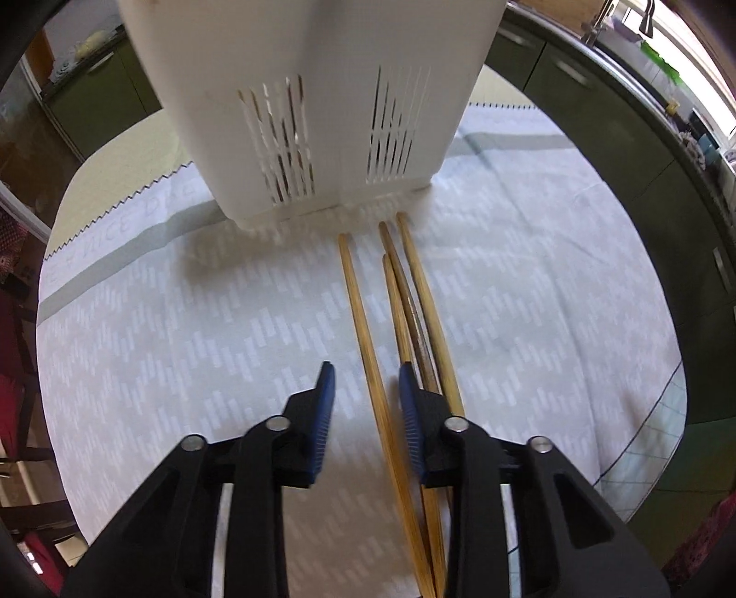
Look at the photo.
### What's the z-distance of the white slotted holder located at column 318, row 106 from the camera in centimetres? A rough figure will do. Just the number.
9

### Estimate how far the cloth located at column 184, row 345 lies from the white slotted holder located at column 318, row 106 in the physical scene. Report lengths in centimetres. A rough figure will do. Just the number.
14

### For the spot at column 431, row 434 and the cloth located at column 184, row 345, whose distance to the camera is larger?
cloth located at column 184, row 345

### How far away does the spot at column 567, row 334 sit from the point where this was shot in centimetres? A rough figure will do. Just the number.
15

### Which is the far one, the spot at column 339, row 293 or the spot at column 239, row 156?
spot at column 339, row 293

